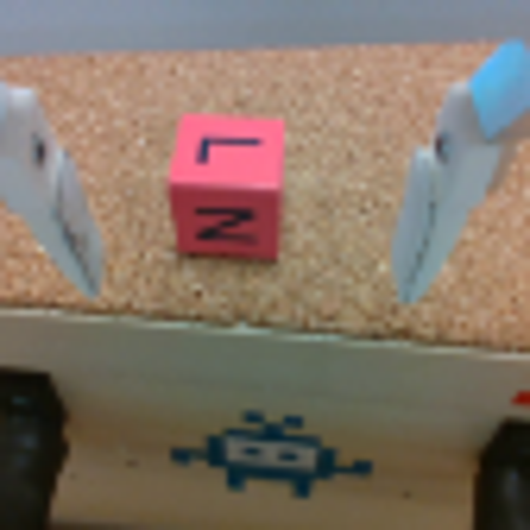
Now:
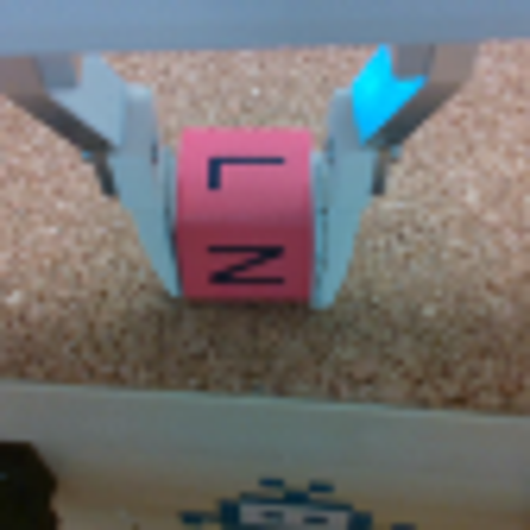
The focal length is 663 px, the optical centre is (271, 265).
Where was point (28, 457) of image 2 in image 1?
[47, 387]
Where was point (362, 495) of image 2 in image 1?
[327, 429]
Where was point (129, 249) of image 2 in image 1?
[140, 212]
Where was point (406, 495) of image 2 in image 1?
[364, 428]
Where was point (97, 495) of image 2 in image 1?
[101, 430]
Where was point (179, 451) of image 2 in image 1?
[176, 382]
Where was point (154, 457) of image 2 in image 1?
[154, 389]
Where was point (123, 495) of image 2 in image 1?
[123, 430]
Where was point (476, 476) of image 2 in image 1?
[420, 407]
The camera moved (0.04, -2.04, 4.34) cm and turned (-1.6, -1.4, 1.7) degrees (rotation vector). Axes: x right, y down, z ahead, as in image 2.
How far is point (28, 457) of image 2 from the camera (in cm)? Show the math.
In image 1: (47, 387)
Lens distortion: small
Without the rotation = (47, 387) rotated by (1.6, 1.4, -1.7) degrees = (69, 373)
Parallax in y = 373 - 457 = -84 px
Pixels from centre = 373 - 265 = 108 px
Depth = (focal length × move down - pixels from centre × move ahead) / parallax = (663 × (-2.04) - 108 × 4.34) / (-84) = (-1352.52 - 468.72) / (-84) = -1821.24 / (-84) = 21.7 cm
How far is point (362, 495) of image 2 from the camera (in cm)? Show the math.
In image 1: (327, 429)
Lens distortion: small
Without the rotation = (327, 429) rotated by (1.6, 1.4, -1.7) degrees = (347, 408)
Parallax in y = 408 - 495 = -87 px
Pixels from centre = 408 - 265 = 143 px
Depth = (focal length × move down - pixels from centre × move ahead) / parallax = (663 × (-2.04) - 143 × 4.34) / (-87) = (-1352.52 - 620.62) / (-87) = -1973.14 / (-87) = 22.7 cm
